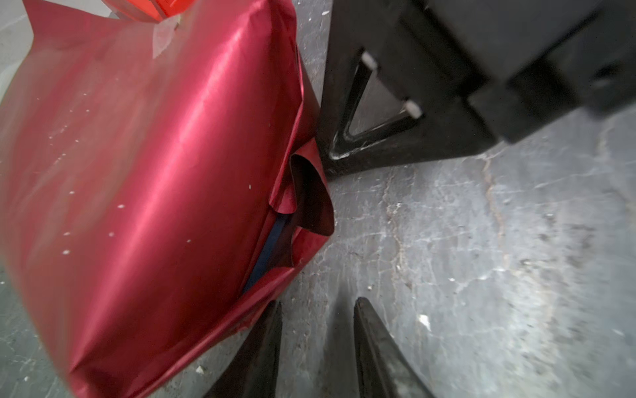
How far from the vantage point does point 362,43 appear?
0.071 metres

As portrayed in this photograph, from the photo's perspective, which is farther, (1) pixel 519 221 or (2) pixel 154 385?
(1) pixel 519 221

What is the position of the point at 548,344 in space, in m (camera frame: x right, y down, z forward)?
(0.092, 0.058, 0.089)

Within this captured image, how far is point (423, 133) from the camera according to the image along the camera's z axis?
81 millimetres

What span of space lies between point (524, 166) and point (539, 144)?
0.014 metres

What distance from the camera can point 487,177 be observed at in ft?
0.378

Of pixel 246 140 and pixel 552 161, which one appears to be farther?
pixel 552 161

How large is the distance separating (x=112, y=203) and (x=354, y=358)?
116 mm

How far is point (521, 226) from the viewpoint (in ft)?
0.341

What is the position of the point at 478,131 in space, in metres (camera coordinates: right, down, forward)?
(0.049, -0.016, 0.067)

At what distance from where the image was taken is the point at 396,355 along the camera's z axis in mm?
67

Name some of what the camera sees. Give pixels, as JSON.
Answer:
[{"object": "flat navy-blue gift box", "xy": [272, 248]}]

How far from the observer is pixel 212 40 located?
3.06 inches

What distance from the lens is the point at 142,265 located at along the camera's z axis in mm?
67

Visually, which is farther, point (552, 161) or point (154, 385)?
point (552, 161)

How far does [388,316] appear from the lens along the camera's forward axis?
109 mm

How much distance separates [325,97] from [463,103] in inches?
2.02

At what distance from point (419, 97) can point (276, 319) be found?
3.60 inches
